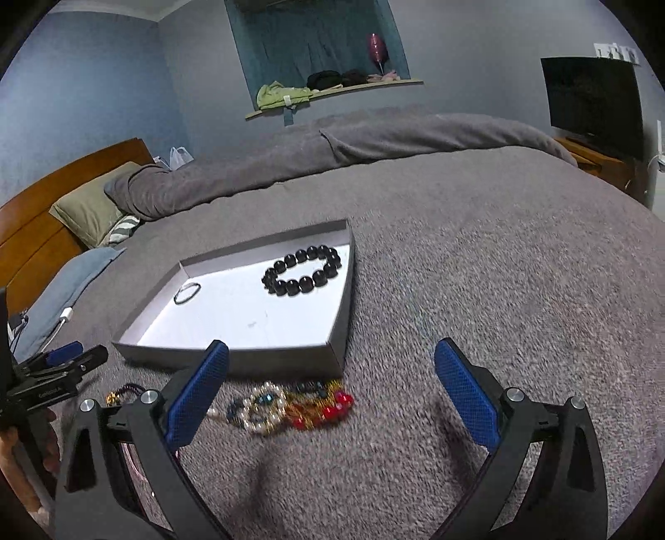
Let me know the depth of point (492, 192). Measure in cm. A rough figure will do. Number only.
34
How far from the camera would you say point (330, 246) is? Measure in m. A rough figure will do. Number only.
0.32
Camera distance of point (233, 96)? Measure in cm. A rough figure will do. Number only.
183
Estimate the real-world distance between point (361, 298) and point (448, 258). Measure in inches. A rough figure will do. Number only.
4
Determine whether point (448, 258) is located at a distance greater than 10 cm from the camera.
yes
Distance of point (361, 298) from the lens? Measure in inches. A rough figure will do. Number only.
9
